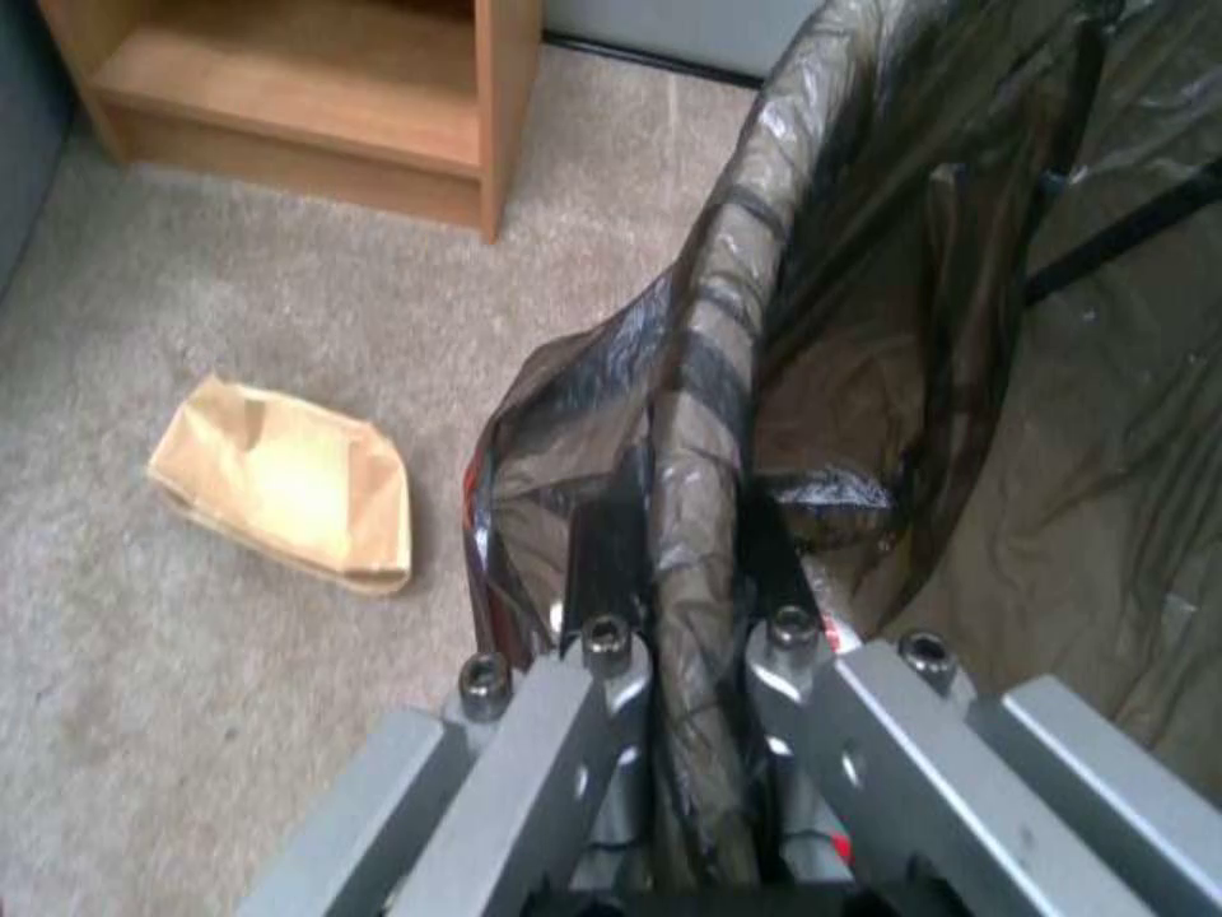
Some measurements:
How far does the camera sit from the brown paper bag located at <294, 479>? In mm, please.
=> 474
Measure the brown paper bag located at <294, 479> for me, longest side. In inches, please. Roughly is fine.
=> 7
